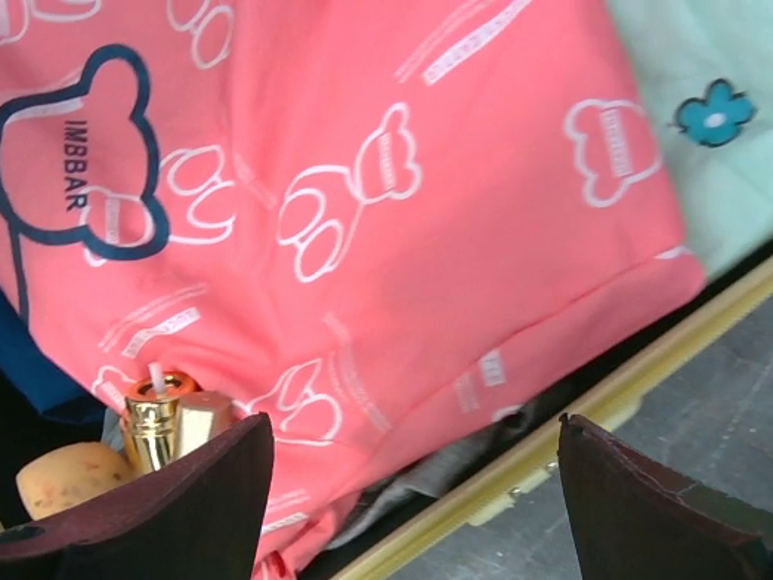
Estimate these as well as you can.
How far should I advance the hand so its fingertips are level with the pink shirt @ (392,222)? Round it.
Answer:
0.07 metres more.
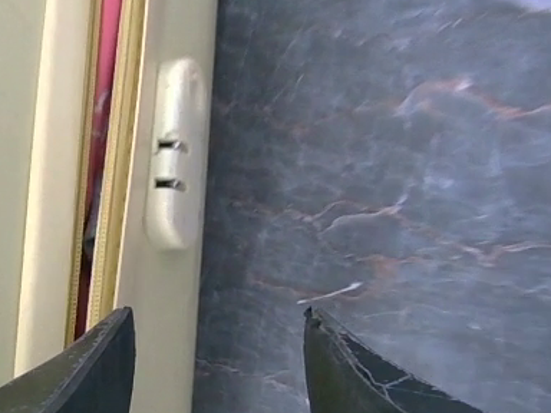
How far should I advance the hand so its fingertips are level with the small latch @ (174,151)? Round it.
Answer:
0.10 metres more.
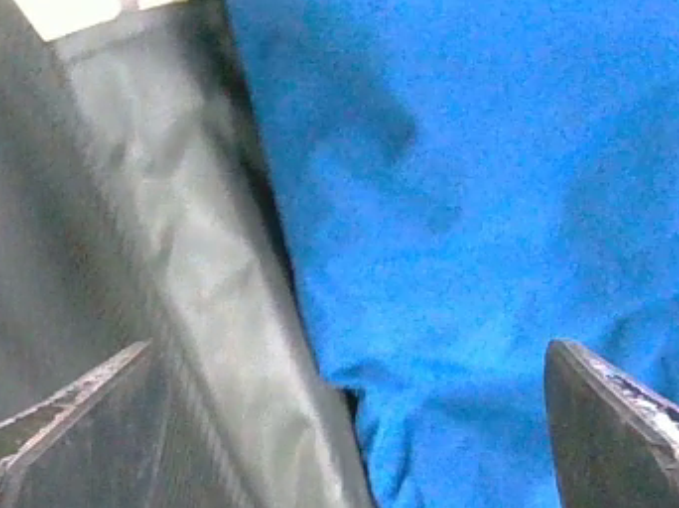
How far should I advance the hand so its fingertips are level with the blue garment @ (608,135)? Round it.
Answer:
0.10 metres more.
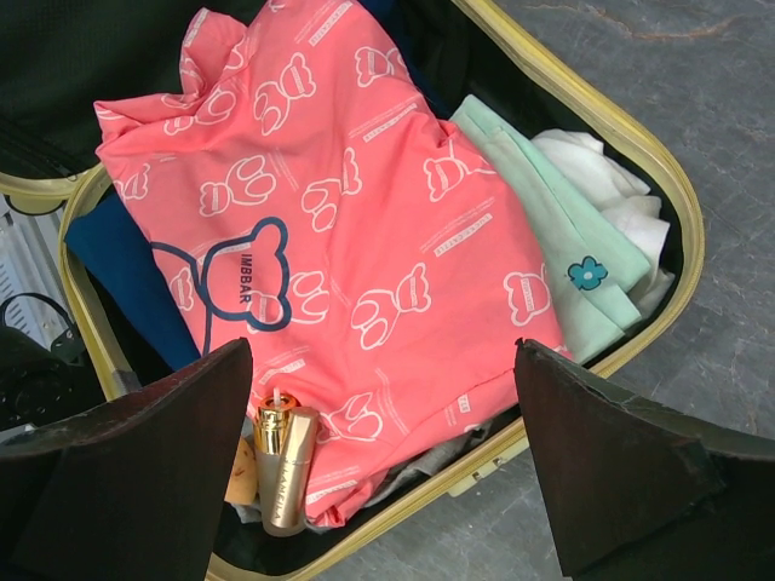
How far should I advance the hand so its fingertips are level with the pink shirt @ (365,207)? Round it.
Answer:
0.17 metres more.
